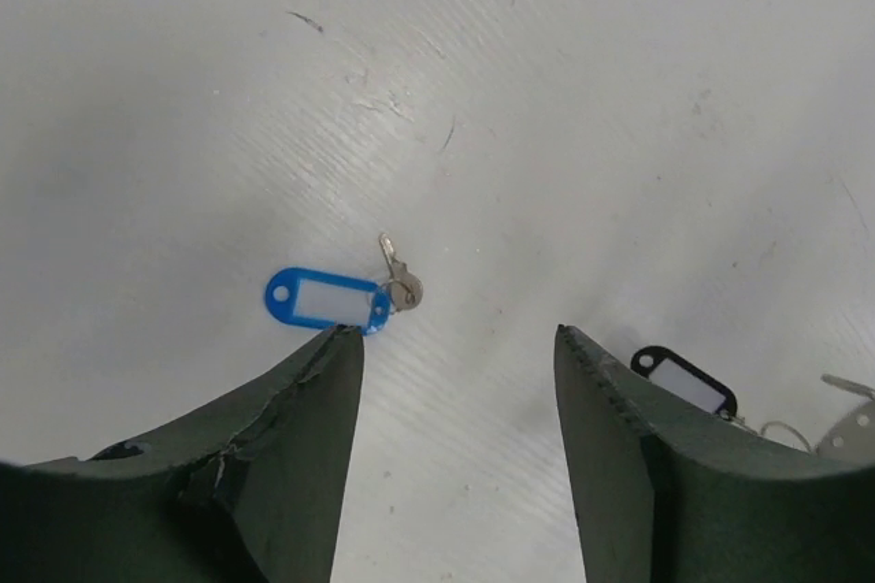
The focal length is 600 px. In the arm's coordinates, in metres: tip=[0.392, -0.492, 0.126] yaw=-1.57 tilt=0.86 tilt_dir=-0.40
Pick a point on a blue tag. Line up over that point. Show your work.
Blue tag: at (315, 300)
Where the gripper would land: (358, 286)
Gap right in the image: about -0.017 m
Gap up in the image: about -0.005 m
Image right, in the arm's axes = (cos(yaw), sin(yaw)) = (cos(-1.57), sin(-1.57)) = (0.001, -1.000)
Image up, in the arm's axes = (-sin(yaw), cos(yaw)) = (1.000, 0.001)
Move = gap right * image right + gap up * image up = -0.017 * (0.001, -1.000) + (-0.005) * (1.000, 0.001) = (-0.005, 0.017) m
New position = tip + move = (0.392, -0.492) + (-0.005, 0.017) = (0.387, -0.475) m
Length of the move = sqrt((-0.005)^2 + 0.017^2) = 0.018 m
Lined up already (within 0.02 m)? 0.018 < 0.02, so yes
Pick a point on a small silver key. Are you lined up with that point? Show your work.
Small silver key: at (404, 286)
Where the gripper would land: (358, 286)
Gap right in the image: about 0.019 m
Gap up in the image: about -0.002 m
Image right, in the arm's axes = (cos(yaw), sin(yaw)) = (cos(-1.57), sin(-1.57)) = (0.001, -1.000)
Image up, in the arm's axes = (-sin(yaw), cos(yaw)) = (1.000, 0.001)
Move = gap right * image right + gap up * image up = 0.019 * (0.001, -1.000) + (-0.002) * (1.000, 0.001) = (-0.002, -0.019) m
New position = tip + move = (0.392, -0.492) + (-0.002, -0.019) = (0.390, -0.511) m
Length of the move = sqrt((-0.002)^2 + (-0.019)^2) = 0.019 m
Lined up (within 0.02 m)? 0.019 < 0.02, so yes
